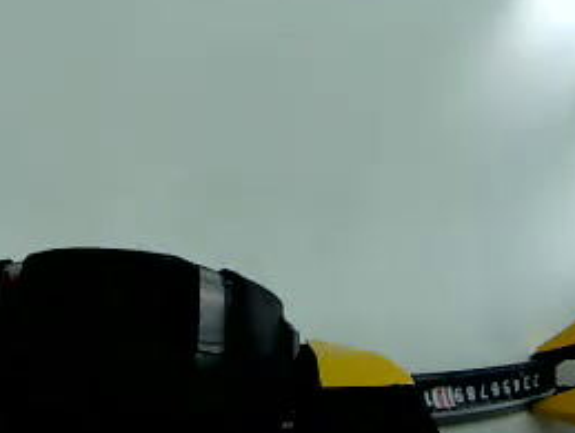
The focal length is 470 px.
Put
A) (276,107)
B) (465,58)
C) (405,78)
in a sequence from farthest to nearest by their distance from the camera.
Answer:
(465,58), (405,78), (276,107)

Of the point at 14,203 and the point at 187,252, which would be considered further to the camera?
the point at 187,252

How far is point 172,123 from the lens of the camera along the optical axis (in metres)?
0.22

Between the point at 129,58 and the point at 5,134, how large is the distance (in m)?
0.08

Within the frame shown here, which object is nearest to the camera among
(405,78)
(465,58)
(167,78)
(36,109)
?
(36,109)

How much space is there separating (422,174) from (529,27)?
1.443 ft

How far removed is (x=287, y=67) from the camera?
27.3cm

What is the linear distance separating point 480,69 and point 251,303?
384 mm

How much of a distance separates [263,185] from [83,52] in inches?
4.49

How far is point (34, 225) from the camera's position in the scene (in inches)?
6.41

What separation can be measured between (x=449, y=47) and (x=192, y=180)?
298mm

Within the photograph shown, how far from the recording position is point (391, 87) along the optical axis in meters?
0.31

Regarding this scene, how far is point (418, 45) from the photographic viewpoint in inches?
14.35

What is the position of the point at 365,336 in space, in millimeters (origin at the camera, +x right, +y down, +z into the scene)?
(38, 55, 212)

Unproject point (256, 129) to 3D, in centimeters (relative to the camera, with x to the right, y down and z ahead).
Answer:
(-1.6, -4.4, 23.7)

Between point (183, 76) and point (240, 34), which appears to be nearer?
point (183, 76)

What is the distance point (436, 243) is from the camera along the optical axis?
26.1 cm

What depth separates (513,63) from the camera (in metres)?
0.45

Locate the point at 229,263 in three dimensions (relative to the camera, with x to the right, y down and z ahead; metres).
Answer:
(-0.024, 0.020, 0.197)

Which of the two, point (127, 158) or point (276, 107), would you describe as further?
point (276, 107)

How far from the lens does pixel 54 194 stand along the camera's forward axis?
0.17 meters

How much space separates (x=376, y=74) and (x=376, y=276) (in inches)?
5.92

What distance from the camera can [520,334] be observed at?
26.4 centimetres
